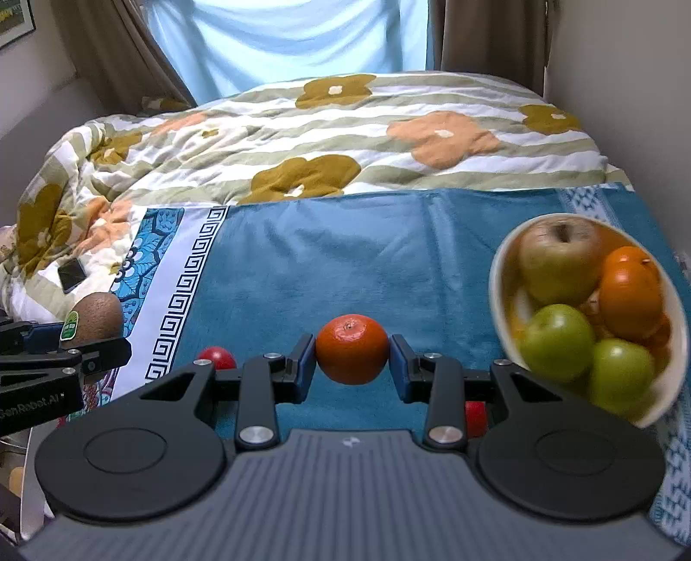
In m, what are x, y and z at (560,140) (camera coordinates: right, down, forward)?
(0.574, -0.346, 0.690)

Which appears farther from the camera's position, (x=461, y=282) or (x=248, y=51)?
(x=248, y=51)

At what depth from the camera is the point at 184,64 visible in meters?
1.229

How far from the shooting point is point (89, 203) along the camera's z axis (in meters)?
0.729

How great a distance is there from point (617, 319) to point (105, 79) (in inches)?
77.42

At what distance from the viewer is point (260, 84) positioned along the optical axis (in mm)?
1358

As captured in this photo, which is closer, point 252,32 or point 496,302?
point 496,302

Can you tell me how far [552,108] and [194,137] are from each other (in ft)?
3.912

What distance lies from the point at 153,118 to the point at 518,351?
148.0 cm

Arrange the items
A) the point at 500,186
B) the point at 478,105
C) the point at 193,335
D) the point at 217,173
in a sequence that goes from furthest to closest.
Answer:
the point at 478,105, the point at 217,173, the point at 500,186, the point at 193,335

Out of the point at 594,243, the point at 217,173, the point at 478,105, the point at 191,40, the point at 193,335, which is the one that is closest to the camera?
the point at 594,243

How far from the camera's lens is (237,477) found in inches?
1.75

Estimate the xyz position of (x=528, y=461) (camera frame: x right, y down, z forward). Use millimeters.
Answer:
(33, 36, 44)

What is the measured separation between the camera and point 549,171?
63.0 centimetres

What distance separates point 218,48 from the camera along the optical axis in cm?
119.1

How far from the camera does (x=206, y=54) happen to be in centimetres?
120.5

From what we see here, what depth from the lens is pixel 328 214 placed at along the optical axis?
334 mm

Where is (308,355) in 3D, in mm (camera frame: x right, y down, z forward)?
(-15, 33, 117)

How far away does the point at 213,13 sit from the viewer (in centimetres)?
104.7

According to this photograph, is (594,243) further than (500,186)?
No

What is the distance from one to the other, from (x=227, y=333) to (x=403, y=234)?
184mm

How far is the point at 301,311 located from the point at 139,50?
163.3cm

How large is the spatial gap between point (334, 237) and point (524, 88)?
47.74 inches
